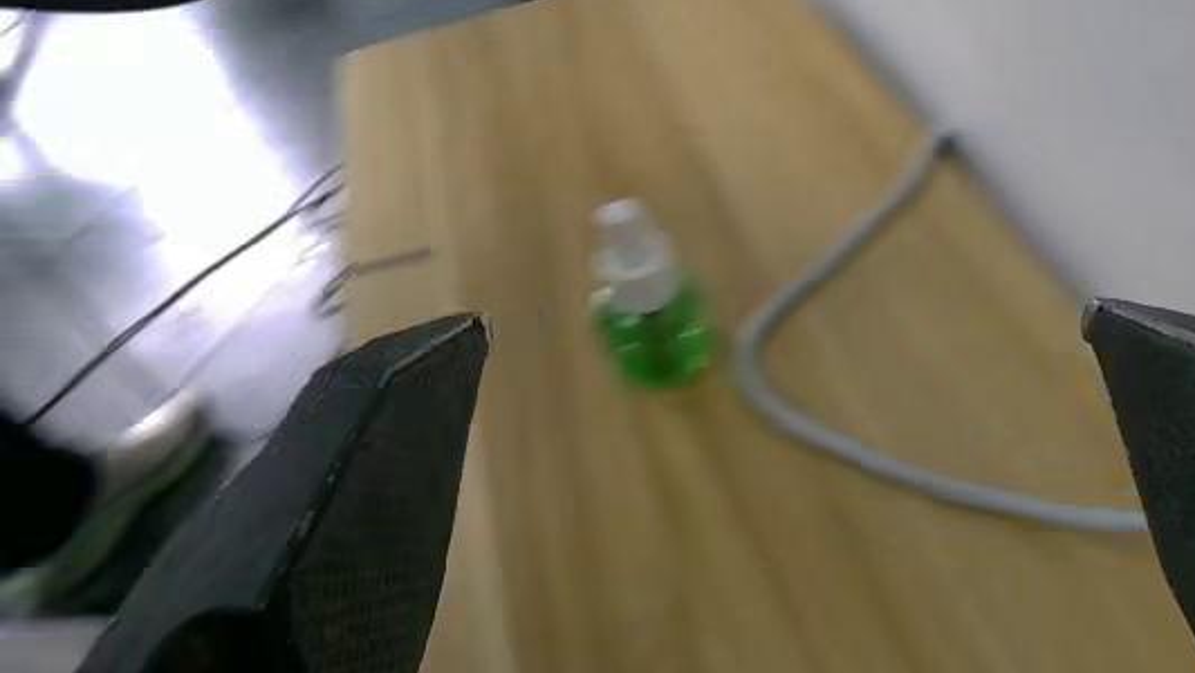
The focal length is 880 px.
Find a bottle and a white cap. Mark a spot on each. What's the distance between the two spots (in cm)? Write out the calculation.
Bottle: pixel (651, 317), depth ≈ 31.9 cm
White cap: pixel (635, 265), depth ≈ 30.4 cm
Gap across the image ≈ 1.9 cm
Depth gap = 31.9 - 30.4 = 1.5 cm
Distance = √(gap across the image² + depth gap²) = √(1.9² + 1.5²) = 2.4 cm
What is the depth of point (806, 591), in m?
0.29
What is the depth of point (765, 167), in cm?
45.2
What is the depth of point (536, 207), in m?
0.46
